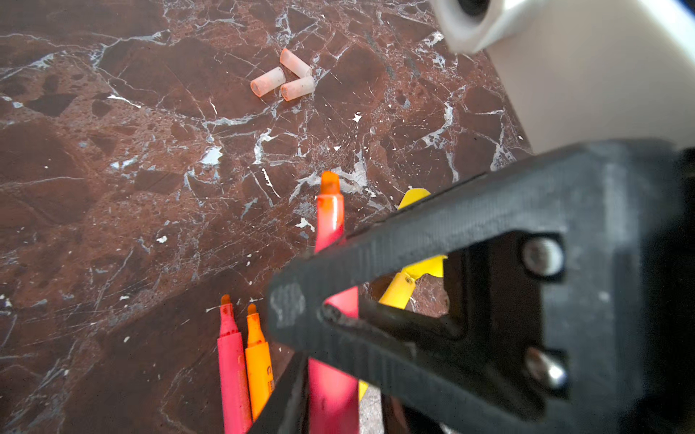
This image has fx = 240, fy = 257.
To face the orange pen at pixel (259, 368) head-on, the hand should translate 5.6 cm to the left and 6.9 cm down.
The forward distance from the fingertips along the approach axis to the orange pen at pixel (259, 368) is 4.2 cm.
